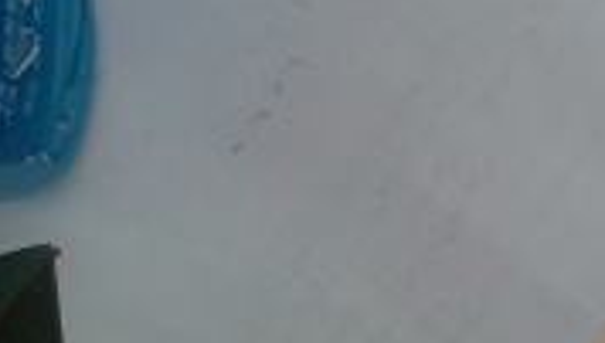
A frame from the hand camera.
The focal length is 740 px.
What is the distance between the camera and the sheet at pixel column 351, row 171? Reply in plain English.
Looking through the camera, the sheet at pixel column 351, row 171 is about 239 millimetres away.

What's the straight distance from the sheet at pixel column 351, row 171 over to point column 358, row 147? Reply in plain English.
The estimated distance from point column 358, row 147 to the sheet at pixel column 351, row 171 is 8 millimetres.

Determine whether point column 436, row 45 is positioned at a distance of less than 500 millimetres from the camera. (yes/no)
yes

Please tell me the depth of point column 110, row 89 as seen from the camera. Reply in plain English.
Relative to the camera, point column 110, row 89 sits at a depth of 242 millimetres.

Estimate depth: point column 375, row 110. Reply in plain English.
The estimated depth of point column 375, row 110 from the camera is 237 millimetres.

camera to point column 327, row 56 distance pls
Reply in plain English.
Point column 327, row 56 is at a depth of 238 millimetres.

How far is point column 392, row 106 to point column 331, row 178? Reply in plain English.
The straight-line distance between point column 392, row 106 and point column 331, row 178 is 30 millimetres.

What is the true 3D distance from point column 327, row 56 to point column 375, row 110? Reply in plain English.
Measured point to point, point column 327, row 56 and point column 375, row 110 are 23 millimetres apart.

